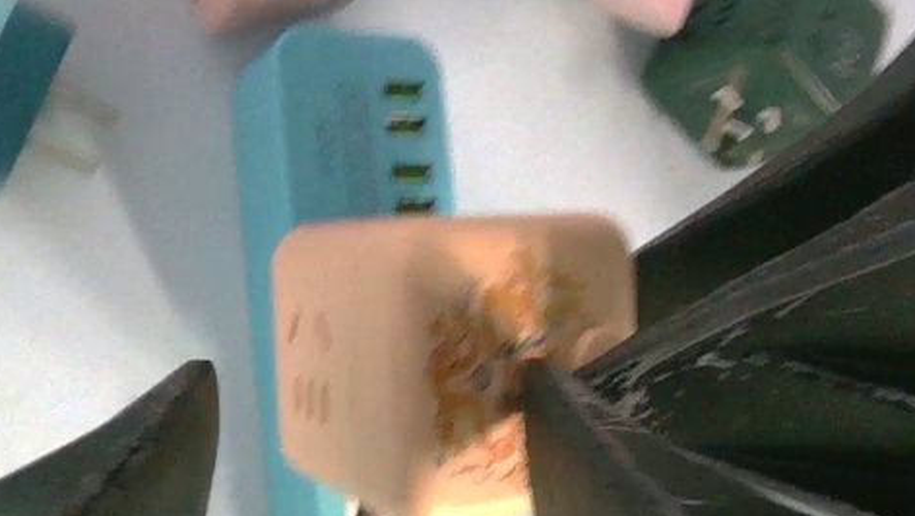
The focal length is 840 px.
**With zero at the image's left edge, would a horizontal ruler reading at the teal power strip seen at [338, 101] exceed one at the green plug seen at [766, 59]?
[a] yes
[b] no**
[b] no

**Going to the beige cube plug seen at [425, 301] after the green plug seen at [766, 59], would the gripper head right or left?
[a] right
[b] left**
[b] left

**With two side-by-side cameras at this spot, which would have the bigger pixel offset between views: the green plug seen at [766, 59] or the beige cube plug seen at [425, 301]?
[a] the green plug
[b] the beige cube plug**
[b] the beige cube plug

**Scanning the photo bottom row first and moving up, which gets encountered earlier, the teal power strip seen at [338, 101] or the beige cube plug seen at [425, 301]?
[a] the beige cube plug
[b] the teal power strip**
[a] the beige cube plug

